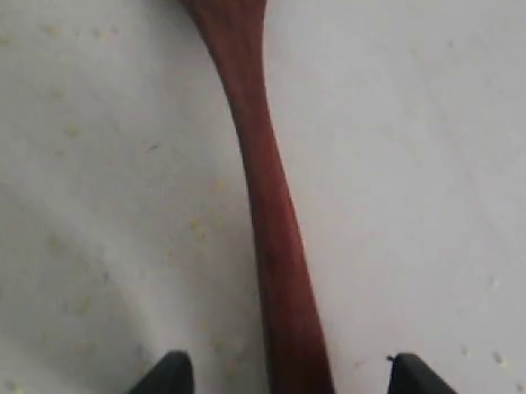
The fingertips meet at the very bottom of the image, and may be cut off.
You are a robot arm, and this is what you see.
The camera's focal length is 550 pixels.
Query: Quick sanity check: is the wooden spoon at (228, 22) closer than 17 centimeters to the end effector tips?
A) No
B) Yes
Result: B
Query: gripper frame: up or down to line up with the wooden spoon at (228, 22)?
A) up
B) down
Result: A
